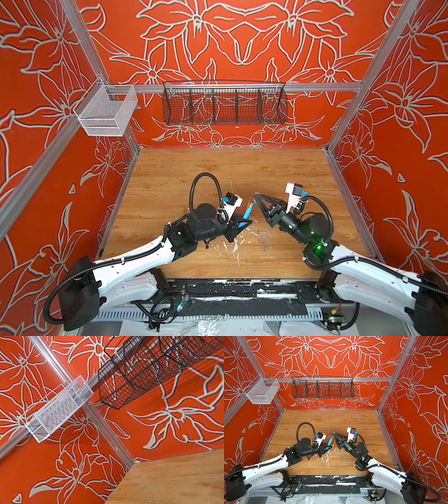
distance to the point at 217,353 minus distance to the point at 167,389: -0.118 m
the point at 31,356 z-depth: 0.842 m
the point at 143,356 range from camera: 0.657 m
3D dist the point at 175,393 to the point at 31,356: 0.592 m
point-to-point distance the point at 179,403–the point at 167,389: 0.054 m
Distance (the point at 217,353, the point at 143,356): 0.179 m
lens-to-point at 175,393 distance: 0.685 m
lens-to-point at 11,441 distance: 0.660 m
